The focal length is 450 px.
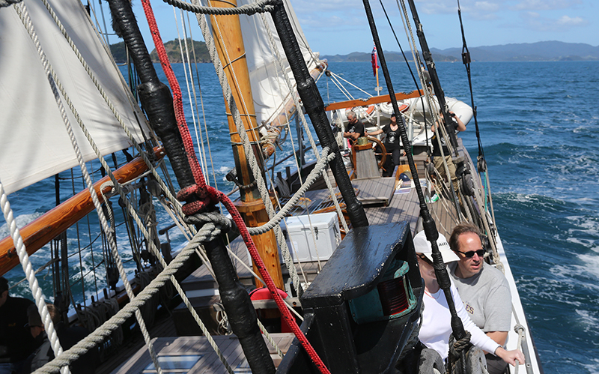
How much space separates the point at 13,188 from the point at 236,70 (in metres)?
1.91

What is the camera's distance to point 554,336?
23.7ft

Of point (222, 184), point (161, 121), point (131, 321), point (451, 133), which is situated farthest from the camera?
point (222, 184)

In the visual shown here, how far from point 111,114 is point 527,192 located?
566 inches

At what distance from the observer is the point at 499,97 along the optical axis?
43594mm

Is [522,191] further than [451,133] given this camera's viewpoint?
Yes

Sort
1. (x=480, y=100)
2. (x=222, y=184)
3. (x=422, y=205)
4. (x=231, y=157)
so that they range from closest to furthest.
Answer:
(x=422, y=205) → (x=222, y=184) → (x=231, y=157) → (x=480, y=100)

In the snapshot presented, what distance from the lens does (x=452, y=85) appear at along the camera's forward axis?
55406mm

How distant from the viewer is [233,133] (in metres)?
3.75

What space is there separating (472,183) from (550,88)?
182 feet

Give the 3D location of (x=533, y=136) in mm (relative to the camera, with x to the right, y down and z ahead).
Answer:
(12392, -2697, 23766)

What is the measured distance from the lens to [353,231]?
2.04 metres

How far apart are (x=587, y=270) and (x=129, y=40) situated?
10.5 m

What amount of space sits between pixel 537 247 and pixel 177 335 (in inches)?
361

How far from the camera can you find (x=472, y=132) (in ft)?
89.2

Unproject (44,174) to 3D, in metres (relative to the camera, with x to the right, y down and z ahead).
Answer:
(-1.36, -0.07, 2.39)

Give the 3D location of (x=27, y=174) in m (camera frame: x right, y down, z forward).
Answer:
(-1.39, -0.07, 2.30)

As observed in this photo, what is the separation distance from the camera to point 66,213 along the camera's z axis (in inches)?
96.3

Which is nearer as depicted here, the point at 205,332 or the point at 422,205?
the point at 205,332

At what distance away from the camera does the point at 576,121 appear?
27.6m

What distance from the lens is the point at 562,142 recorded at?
70.7 feet

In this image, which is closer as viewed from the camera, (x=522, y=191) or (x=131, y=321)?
(x=131, y=321)

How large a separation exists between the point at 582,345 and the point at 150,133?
7.12 meters
